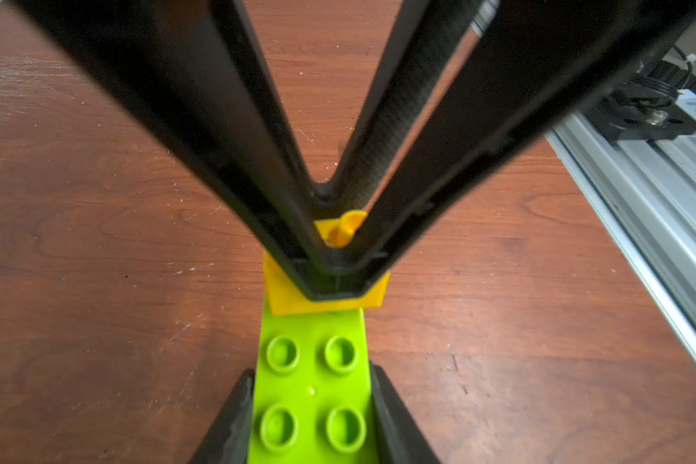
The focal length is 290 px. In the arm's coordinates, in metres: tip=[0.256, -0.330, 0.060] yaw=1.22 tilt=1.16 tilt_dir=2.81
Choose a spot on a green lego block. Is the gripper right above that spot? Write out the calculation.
Green lego block: at (313, 399)
Spot straight below the gripper: (314, 376)
Gap right in the picture ≈ 0.001 m
Gap up in the picture ≈ -0.007 m
Picture right, in the arm's axes = (cos(yaw), sin(yaw)) = (cos(1.22), sin(1.22)) = (0.344, 0.939)
Picture up, in the arm's axes = (-sin(yaw), cos(yaw)) = (-0.939, 0.344)
Move = gap right × picture right + gap up × picture up = 0.001 × (0.344, 0.939) + (-0.007) × (-0.939, 0.344) = (0.007, -0.001) m
Target = tip + move = (0.256, -0.330) + (0.007, -0.001) = (0.263, -0.331) m
Distance to move = √(0.007² + (-0.001)²) = 0.007 m
Lined up (within 0.02 m)? 0.007 < 0.02, so yes
